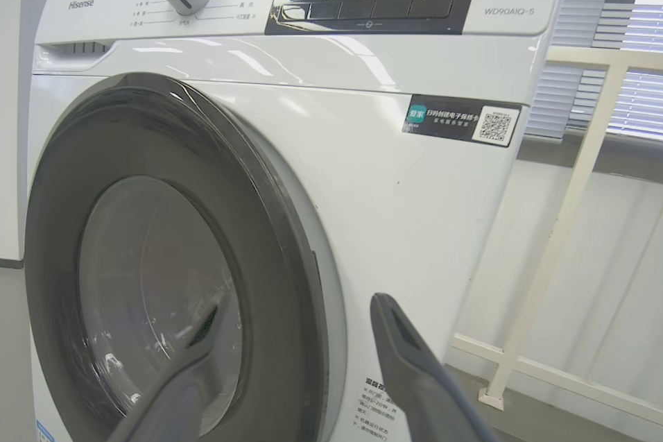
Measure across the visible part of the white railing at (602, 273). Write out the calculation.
Actual size ~ 85.2 cm
Edges: (594, 399), (619, 50)
Apparent size = sqrt((619 - 594)**2 + (399 - 50)**2) = 350 px
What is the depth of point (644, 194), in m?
0.777
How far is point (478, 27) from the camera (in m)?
0.211
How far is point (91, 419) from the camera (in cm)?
43.3
